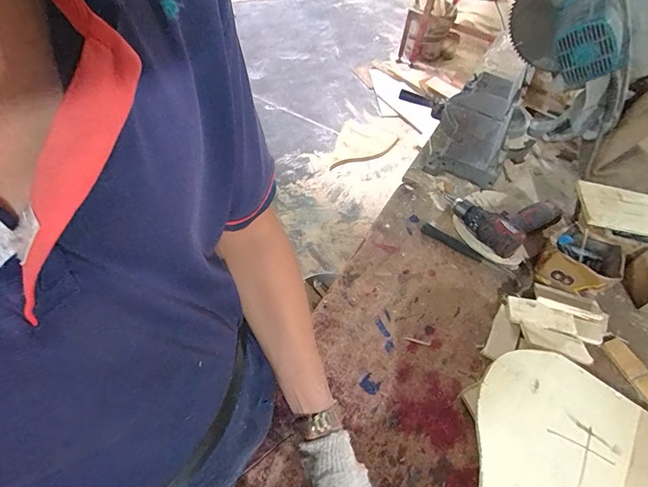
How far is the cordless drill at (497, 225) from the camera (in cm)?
83.4
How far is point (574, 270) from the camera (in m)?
0.732
